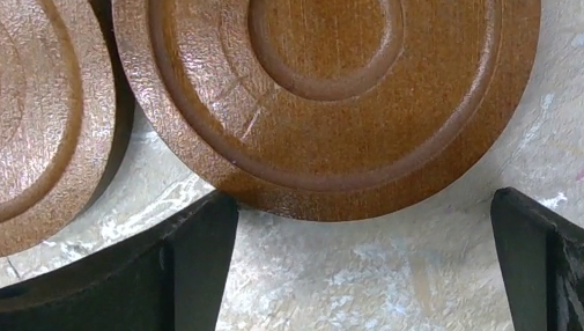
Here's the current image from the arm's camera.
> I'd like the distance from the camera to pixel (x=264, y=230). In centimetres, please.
The depth is 16.1 centimetres.
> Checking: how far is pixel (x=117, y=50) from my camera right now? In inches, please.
Close to 5.6 inches.
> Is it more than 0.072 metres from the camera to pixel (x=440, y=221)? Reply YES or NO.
YES
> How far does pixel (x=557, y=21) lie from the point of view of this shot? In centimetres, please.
Depth: 12.7 centimetres.
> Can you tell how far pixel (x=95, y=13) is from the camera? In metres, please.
0.137 metres, roughly.
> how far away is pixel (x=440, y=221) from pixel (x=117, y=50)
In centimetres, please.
About 10.4 centimetres.
